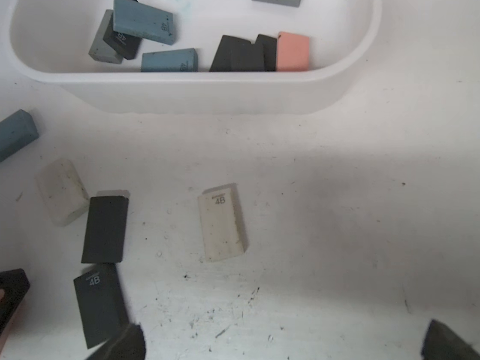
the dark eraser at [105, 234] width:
2.7 centimetres
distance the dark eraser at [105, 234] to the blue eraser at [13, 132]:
12.1 centimetres
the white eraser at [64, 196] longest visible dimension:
4.7 centimetres
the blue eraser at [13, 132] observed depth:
23.4 centimetres
